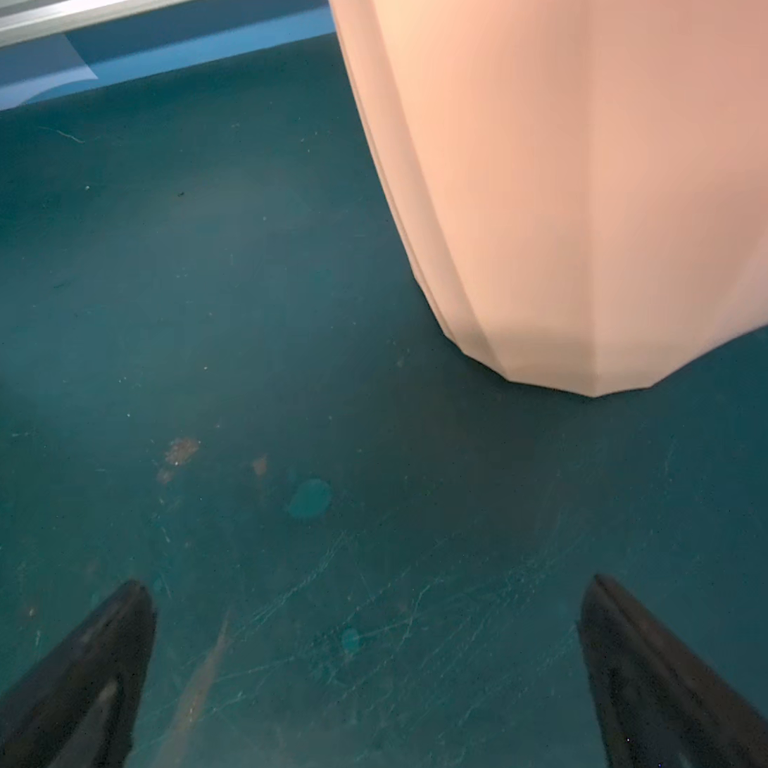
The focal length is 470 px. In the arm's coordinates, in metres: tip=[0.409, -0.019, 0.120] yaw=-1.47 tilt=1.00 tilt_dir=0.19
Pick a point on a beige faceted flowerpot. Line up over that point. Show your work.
Beige faceted flowerpot: pixel (629, 163)
Where the gripper would land: (387, 637)
Offset right in the image ~ 0.059 m
Offset up in the image ~ 0.072 m
Image right, in the arm's axes = (cos(yaw), sin(yaw)) = (cos(-1.47), sin(-1.47)) = (0.101, -0.995)
Image up, in the arm's axes = (-sin(yaw), cos(yaw)) = (0.995, 0.101)
Move = offset right * image right + offset up * image up = 0.059 * (0.101, -0.995) + 0.072 * (0.995, 0.101) = (0.078, -0.051) m
New position = tip + move = (0.409, -0.019) + (0.078, -0.051) = (0.487, -0.070) m
Distance to move = sqrt(0.078**2 + (-0.051)**2) = 0.093 m
Lined up before moving (within 0.02 m)? 0.093 >= 0.02, so no
